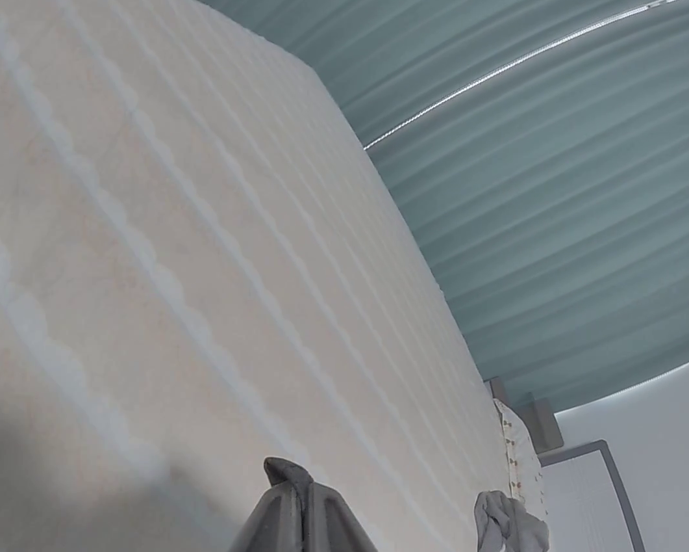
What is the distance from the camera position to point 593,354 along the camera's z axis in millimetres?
1569

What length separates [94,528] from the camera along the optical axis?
8.8 cm

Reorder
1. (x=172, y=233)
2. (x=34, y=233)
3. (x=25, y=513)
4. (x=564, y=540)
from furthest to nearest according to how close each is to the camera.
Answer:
(x=564, y=540) → (x=172, y=233) → (x=34, y=233) → (x=25, y=513)

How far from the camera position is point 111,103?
0.199 metres

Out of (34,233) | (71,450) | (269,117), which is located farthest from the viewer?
(269,117)

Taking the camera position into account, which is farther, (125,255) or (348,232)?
(348,232)

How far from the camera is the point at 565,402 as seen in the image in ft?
5.665

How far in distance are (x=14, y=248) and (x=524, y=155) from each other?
1.581m

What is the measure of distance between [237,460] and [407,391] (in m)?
0.331

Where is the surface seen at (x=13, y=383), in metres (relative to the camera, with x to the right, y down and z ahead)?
(-0.127, 0.038, 0.088)

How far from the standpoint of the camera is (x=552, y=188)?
1.335 meters

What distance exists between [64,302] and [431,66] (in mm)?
1512

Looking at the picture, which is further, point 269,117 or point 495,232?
point 495,232

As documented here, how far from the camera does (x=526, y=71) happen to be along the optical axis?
3.909 ft

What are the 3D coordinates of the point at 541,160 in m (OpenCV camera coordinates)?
(0.826, -0.493, 1.308)

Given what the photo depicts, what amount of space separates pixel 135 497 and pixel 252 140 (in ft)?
1.201

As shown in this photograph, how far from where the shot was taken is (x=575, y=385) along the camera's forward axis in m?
1.671

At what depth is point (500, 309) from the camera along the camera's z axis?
1.583 m

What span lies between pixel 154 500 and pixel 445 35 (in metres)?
1.607

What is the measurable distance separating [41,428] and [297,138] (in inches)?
20.46

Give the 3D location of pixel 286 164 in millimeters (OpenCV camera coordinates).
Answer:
(-72, -145, 426)

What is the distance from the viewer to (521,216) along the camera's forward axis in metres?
1.406

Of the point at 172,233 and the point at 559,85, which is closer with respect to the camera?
the point at 172,233
